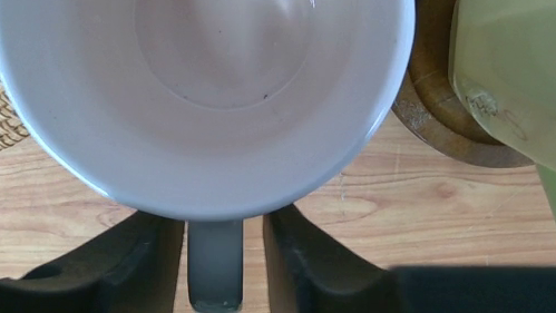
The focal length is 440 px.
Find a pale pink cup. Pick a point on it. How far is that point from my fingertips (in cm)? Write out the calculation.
Where the fingertips would meet: at (223, 193), depth ~ 14.9 cm
Pale pink cup: at (202, 39), depth ~ 15.1 cm
Forward = object depth - fingertip depth = 15.1 - 14.9 = 0.2 cm
Right of the fingertips ~ -0.7 cm
Down from the fingertips ~ -5.3 cm
Straight-line distance = sqrt(forward**2 + right**2 + down**2) = sqrt(0.2**2 + (-0.7)**2 + (-5.3)**2) = 5.3 cm
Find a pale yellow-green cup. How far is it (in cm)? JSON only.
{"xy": [535, 39], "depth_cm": 10.1}
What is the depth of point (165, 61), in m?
0.149
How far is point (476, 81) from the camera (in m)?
0.133
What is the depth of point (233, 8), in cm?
14.9
